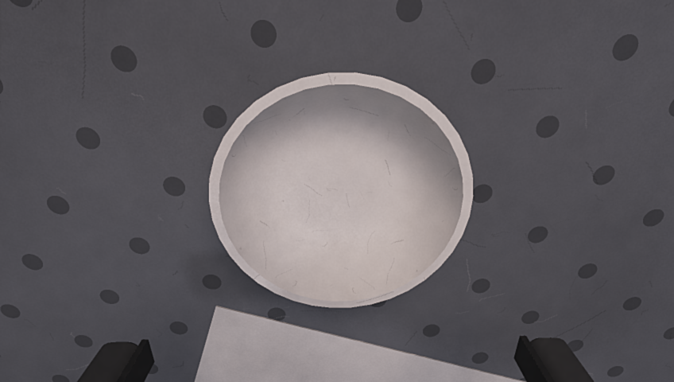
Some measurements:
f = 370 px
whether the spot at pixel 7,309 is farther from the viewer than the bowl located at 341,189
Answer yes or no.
Yes.
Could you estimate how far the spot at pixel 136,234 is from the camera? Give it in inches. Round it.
6 inches.
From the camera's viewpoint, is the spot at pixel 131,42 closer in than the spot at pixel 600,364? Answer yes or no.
Yes.
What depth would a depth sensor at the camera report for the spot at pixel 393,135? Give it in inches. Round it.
5 inches.
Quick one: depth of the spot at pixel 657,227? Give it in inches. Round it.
6 inches.
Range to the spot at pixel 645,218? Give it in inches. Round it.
6 inches.
